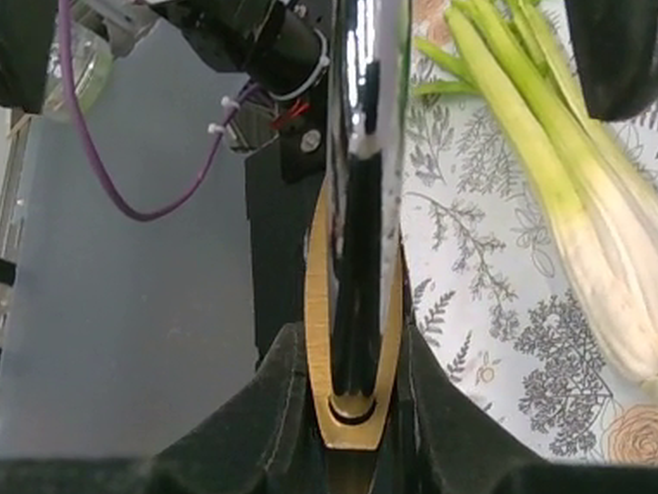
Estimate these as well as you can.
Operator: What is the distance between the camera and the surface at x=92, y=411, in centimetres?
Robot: 60 cm.
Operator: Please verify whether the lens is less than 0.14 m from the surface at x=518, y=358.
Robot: Nope.
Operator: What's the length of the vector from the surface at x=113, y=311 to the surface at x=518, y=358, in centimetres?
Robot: 41 cm.
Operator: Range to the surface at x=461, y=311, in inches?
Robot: 15 in.
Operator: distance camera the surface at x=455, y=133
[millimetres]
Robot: 441 mm.
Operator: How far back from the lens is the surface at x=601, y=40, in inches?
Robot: 3 in.
